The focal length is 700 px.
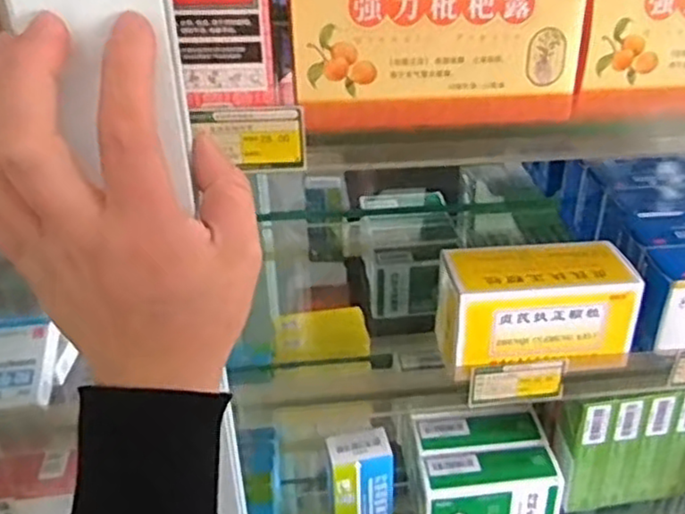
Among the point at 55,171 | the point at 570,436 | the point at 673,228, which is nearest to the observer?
the point at 55,171

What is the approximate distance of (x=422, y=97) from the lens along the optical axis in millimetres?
396

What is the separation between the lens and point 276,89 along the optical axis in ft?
1.28

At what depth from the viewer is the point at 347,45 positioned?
37.6 cm

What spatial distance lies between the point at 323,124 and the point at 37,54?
0.17 meters

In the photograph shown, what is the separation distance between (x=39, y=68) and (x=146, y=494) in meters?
0.18

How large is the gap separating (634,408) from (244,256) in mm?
431

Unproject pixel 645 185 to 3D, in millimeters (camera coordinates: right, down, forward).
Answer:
(274, -65, 615)

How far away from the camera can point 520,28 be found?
37.7 centimetres

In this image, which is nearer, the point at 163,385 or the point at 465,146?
the point at 163,385

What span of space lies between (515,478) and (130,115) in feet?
1.53

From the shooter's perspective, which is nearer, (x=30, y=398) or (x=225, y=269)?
(x=225, y=269)

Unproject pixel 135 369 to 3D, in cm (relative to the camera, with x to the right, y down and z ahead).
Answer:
(-8.5, 4.6, 29.5)

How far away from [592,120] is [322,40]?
0.554ft

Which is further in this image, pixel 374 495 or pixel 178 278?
pixel 374 495

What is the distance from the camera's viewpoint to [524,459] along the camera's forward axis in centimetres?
60.3

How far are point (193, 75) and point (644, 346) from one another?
37.6 cm

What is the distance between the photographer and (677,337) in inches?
20.00

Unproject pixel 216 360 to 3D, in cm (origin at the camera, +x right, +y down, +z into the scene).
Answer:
(-5.3, 4.4, 30.2)

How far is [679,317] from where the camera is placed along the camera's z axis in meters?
0.50

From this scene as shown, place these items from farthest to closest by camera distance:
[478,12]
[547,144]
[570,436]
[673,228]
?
[570,436], [673,228], [547,144], [478,12]

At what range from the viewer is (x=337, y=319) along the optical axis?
3.602 feet

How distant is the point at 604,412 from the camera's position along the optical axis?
592mm
